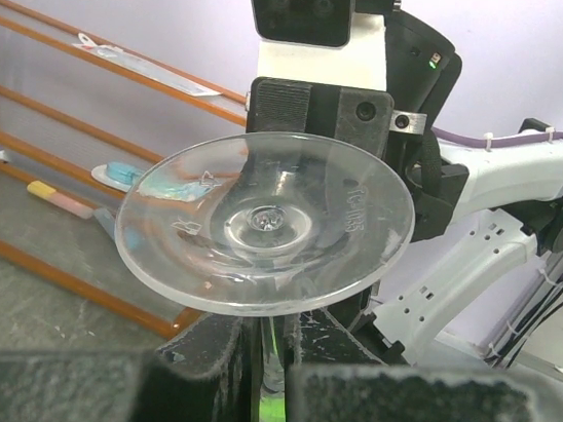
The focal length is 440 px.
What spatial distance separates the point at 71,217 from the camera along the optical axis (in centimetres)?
72.9

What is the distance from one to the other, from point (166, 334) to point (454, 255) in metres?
0.363

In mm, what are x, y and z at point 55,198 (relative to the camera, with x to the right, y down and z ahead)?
(-369, -20, 739)

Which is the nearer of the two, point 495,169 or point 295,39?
point 295,39

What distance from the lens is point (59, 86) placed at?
0.790 meters

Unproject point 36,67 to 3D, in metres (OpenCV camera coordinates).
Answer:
(-0.424, -0.249, 0.786)

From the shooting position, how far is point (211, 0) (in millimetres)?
671

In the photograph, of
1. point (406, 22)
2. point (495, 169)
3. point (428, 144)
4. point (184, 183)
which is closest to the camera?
point (184, 183)

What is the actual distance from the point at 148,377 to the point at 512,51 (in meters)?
0.693

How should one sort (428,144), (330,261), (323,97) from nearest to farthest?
(330,261) → (323,97) → (428,144)

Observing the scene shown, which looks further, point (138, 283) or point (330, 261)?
point (138, 283)

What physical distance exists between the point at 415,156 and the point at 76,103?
69.0 cm

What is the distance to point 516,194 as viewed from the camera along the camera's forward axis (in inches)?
15.07

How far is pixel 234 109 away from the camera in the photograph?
1.826ft

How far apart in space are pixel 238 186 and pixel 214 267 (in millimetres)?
30

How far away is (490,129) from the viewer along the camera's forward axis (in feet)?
2.108

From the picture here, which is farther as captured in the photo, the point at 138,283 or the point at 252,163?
the point at 138,283

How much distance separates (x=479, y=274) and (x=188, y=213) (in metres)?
0.427

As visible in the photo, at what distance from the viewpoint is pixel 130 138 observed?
792 millimetres

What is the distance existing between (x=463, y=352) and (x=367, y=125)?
69.3 centimetres

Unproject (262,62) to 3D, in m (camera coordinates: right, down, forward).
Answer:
(-0.008, -0.065, 0.195)

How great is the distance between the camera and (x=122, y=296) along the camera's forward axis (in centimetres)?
61.0

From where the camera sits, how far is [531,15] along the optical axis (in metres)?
0.579
